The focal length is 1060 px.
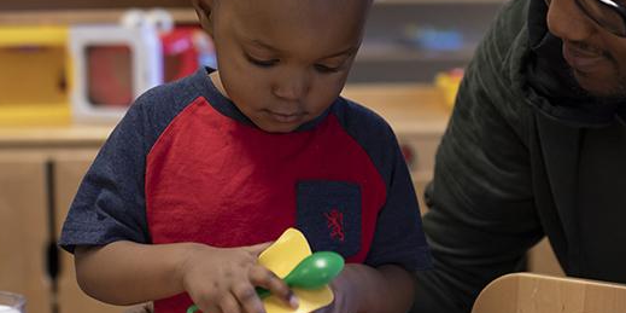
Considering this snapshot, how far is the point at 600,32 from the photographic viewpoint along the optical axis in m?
1.13

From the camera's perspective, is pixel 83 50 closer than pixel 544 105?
No

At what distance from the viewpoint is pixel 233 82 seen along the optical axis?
1093 millimetres

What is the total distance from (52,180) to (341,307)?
1661 mm

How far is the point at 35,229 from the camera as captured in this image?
256 centimetres

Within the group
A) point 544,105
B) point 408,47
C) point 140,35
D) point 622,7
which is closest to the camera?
point 622,7

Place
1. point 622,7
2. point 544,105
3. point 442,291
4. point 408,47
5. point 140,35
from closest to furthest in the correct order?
point 622,7 → point 544,105 → point 442,291 → point 140,35 → point 408,47

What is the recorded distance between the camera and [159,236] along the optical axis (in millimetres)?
1152

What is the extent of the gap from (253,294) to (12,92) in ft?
6.96

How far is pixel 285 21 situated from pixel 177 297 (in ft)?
1.08

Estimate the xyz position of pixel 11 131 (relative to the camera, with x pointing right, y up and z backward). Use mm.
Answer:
(-731, 62, -2626)

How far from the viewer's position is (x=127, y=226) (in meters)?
1.14

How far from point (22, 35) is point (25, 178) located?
428 millimetres

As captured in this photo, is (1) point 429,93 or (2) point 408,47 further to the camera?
(2) point 408,47

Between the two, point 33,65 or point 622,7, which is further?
point 33,65

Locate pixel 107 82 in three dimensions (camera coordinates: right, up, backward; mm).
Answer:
(-525, 189, -2758)

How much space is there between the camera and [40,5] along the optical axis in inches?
121

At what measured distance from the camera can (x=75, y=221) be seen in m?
1.12

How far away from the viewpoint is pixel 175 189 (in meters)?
1.15

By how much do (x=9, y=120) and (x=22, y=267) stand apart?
424mm

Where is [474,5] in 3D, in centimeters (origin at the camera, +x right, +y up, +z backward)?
(85, 79, -551)

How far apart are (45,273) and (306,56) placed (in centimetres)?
169

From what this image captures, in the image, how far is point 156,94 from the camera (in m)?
1.19
